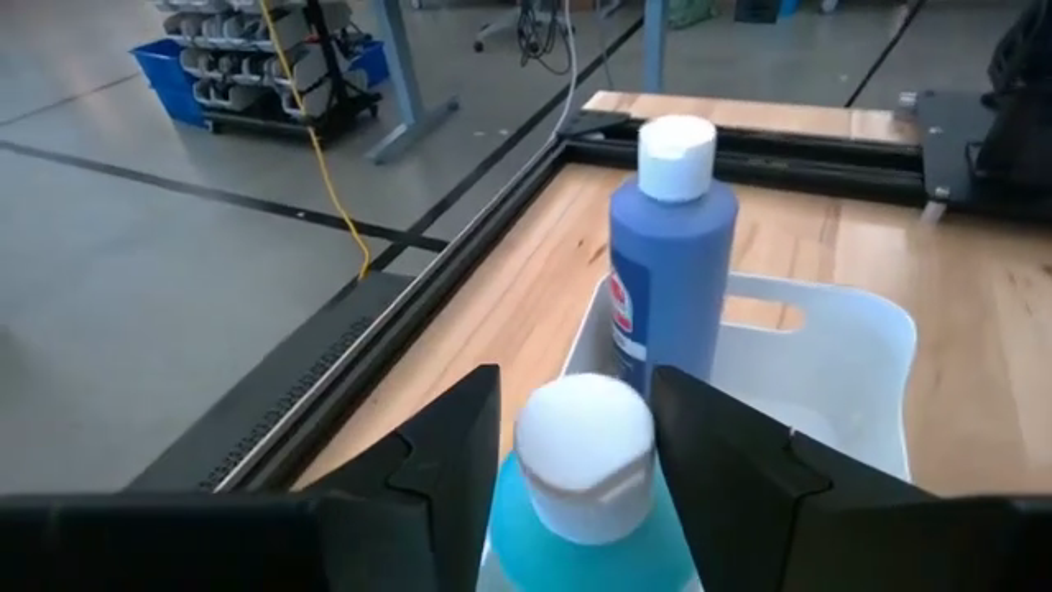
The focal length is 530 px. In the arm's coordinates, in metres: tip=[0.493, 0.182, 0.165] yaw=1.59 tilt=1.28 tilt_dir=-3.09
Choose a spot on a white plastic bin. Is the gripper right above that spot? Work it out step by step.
White plastic bin: at (822, 356)
Spot straight below the gripper: (579, 393)
Gap right in the image ≈ 0.122 m
Gap up in the image ≈ 0.117 m
Image right, in the arm's axes = (cos(yaw), sin(yaw)) = (cos(1.59), sin(1.59)) = (-0.019, 1.000)
Image up, in the arm's axes = (-sin(yaw), cos(yaw)) = (-1.000, -0.019)
Move = gap right × image right + gap up × image up = 0.122 × (-0.019, 1.000) + 0.117 × (-1.000, -0.019) = (-0.119, 0.120) m
New position = tip + move = (0.493, 0.182) + (-0.119, 0.120) = (0.374, 0.302) m
Distance to move = √((-0.119)² + 0.120²) = 0.169 m
Lined up (within 0.02 m)? 0.169 ≥ 0.02, so no
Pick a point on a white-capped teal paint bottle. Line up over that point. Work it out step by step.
White-capped teal paint bottle: at (579, 492)
Spot straight below the gripper: (579, 393)
Gap right in the image ≈ -0.001 m
Gap up in the image ≈ -0.025 m
Image right, in the arm's axes = (cos(yaw), sin(yaw)) = (cos(1.59), sin(1.59)) = (-0.019, 1.000)
Image up, in the arm's axes = (-sin(yaw), cos(yaw)) = (-1.000, -0.019)
Move = gap right × image right + gap up × image up = -0.001 × (-0.019, 1.000) + (-0.025) × (-1.000, -0.019) = (0.025, -0.001) m
New position = tip + move = (0.493, 0.182) + (0.025, -0.001) = (0.518, 0.181) m
Distance to move = √(0.025² + (-0.001)²) = 0.025 m
Already lined up (within 0.02 m)? 0.025 ≥ 0.02, so no
